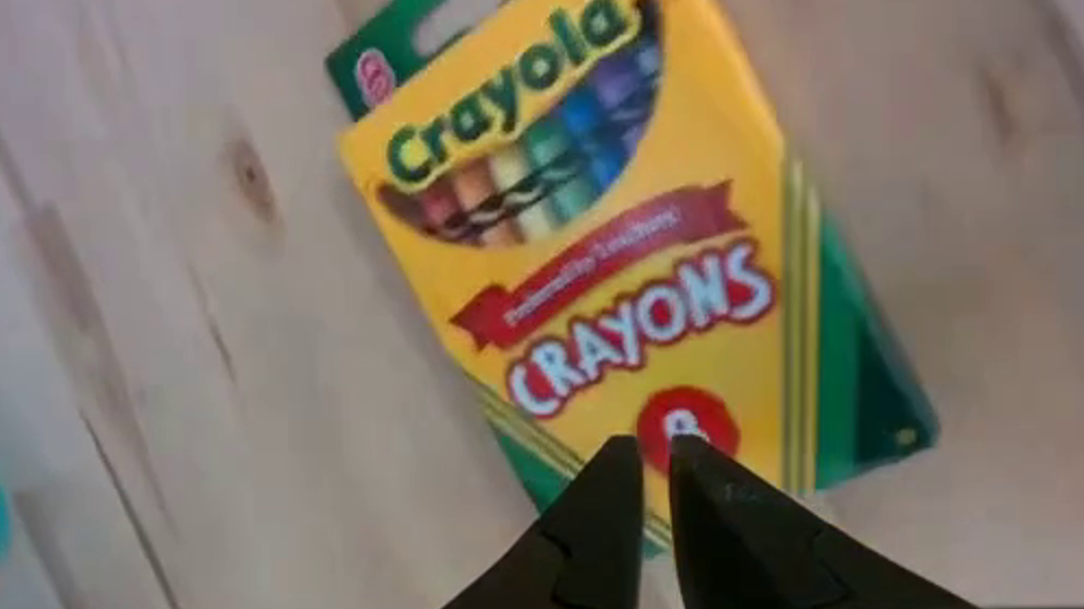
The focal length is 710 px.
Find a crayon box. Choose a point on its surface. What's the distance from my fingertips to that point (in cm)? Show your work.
Where the fingertips would meet: pixel (666, 475), depth ≈ 10.9 cm
Crayon box: pixel (574, 169), depth ≈ 12.0 cm
Forward = object depth − fingertip depth = 12.0 − 10.9 = 1.1 cm
Right of the fingertips ≈ -1.4 cm
Down from the fingertips ≈ -5.0 cm
Straight-line distance = √(forward² + right² + down²) = √(1.1² + (-1.4)² + (-5.0)²) = 5.3 cm
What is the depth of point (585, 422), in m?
0.13
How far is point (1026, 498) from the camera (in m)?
0.12
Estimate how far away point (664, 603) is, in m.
0.14
